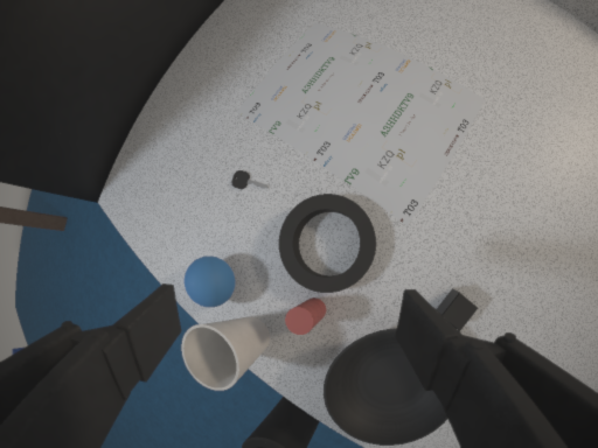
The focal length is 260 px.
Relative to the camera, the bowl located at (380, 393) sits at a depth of 26.6 cm.
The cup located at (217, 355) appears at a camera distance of 28.8 cm.
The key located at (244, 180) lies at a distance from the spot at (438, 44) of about 35.3 cm.
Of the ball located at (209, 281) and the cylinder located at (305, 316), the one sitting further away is the ball.
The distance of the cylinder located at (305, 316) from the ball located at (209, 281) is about 11.9 cm.
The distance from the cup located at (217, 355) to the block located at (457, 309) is 27.9 cm.
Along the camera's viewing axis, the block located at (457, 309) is 22.8 cm out.
